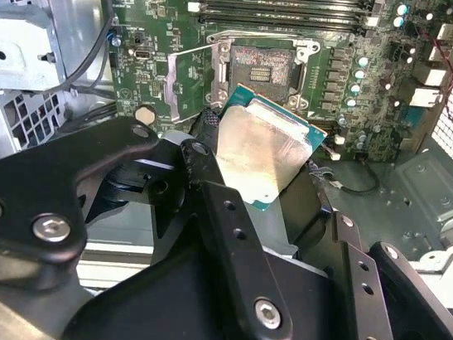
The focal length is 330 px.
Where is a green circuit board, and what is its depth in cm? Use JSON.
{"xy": [296, 39], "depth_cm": 29.2}
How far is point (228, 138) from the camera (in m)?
0.140
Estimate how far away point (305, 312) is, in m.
0.075
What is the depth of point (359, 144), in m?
0.347
